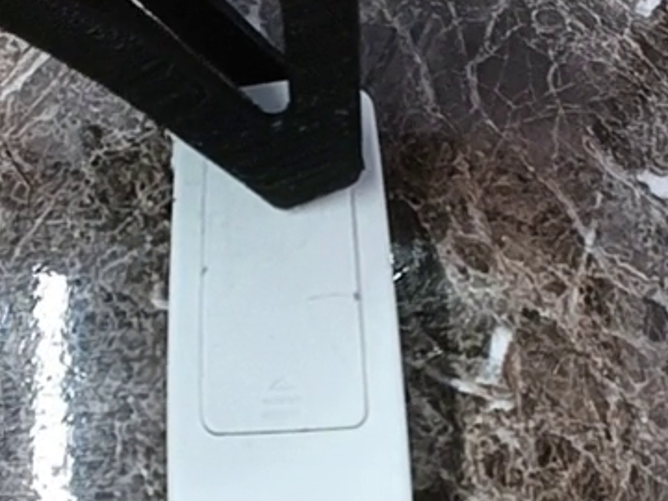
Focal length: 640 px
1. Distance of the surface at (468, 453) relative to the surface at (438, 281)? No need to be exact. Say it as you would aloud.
thirty-three millimetres
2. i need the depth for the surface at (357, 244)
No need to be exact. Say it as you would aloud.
ninety-nine millimetres
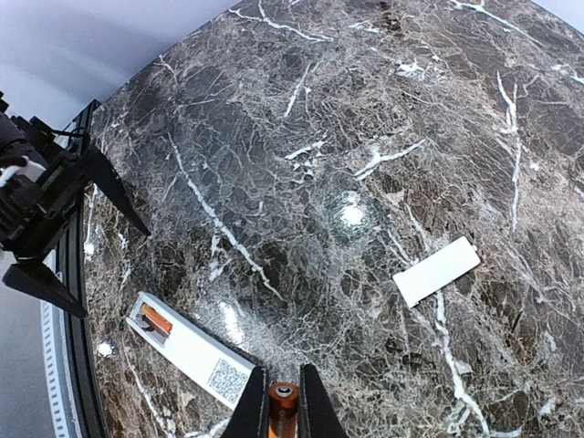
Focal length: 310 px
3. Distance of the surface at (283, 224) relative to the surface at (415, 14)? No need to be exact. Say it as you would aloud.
three hundred seventeen millimetres
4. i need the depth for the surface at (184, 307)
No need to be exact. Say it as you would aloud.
two hundred seventy-one millimetres
